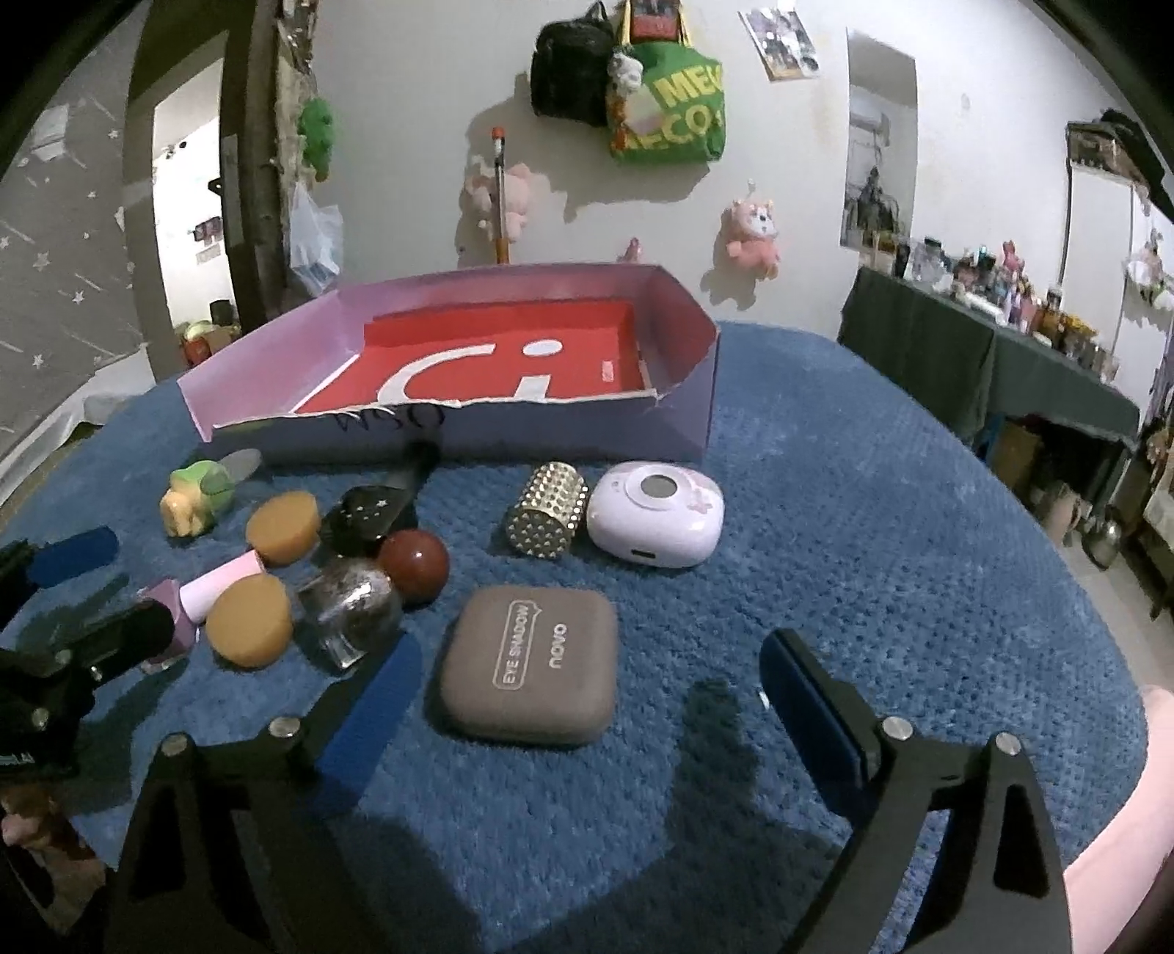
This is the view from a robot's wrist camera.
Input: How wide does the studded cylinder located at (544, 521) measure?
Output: That'd be about 23mm.
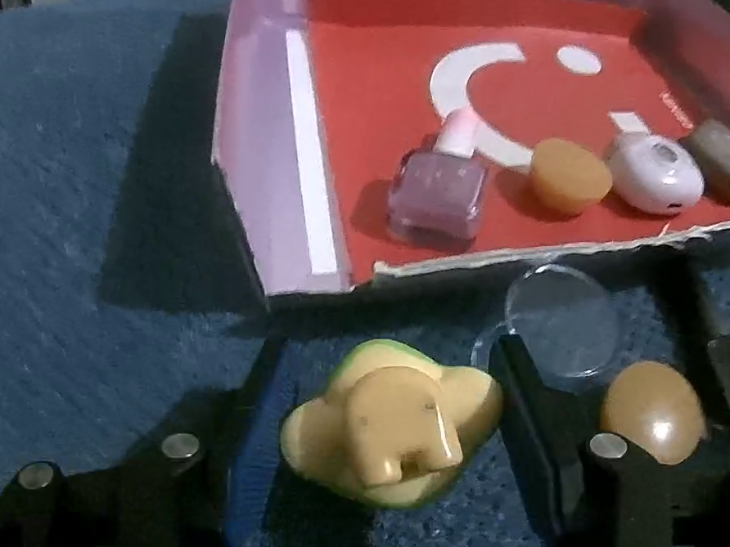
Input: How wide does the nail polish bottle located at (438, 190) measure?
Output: That'd be about 33mm.
